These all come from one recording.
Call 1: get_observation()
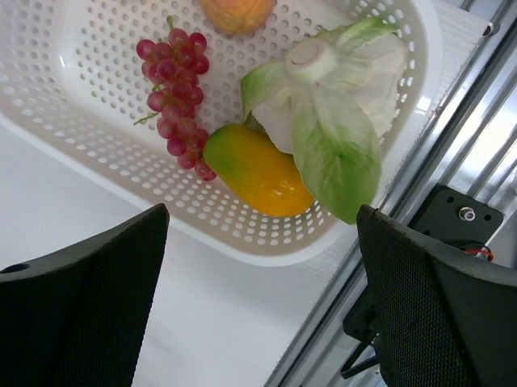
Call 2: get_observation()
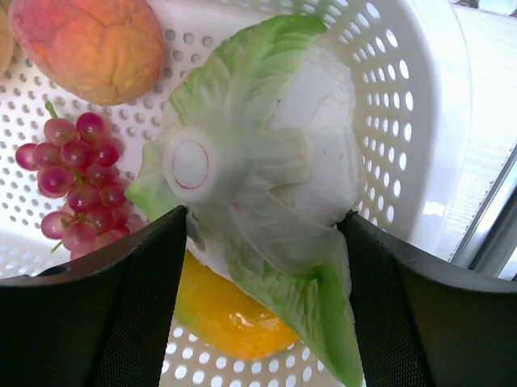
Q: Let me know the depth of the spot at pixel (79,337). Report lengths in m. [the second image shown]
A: 0.062
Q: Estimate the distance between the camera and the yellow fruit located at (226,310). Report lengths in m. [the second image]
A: 0.175
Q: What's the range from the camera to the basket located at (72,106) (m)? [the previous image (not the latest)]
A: 0.326
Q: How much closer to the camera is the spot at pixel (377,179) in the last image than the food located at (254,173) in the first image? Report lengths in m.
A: 0.119
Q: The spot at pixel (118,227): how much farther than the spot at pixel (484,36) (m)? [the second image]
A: 0.046
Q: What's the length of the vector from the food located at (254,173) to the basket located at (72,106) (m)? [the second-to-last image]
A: 0.216
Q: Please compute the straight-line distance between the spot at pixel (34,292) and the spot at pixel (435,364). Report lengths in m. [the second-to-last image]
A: 0.099
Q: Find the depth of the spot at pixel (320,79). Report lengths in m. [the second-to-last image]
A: 0.216
